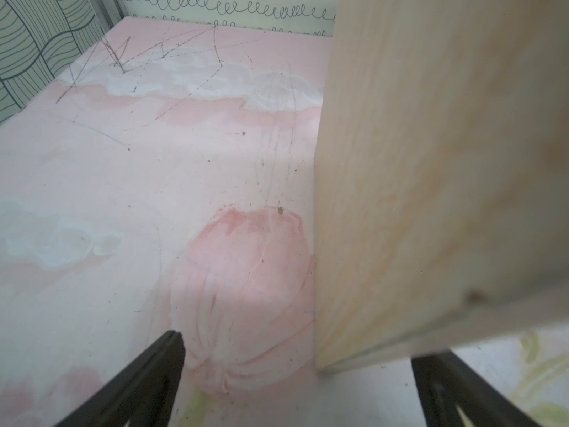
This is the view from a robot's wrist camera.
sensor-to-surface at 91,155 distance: 20 centimeters
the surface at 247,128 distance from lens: 22 centimeters
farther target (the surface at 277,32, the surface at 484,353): The surface at 277,32
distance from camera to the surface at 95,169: 19 centimeters
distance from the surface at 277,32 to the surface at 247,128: 18 centimeters
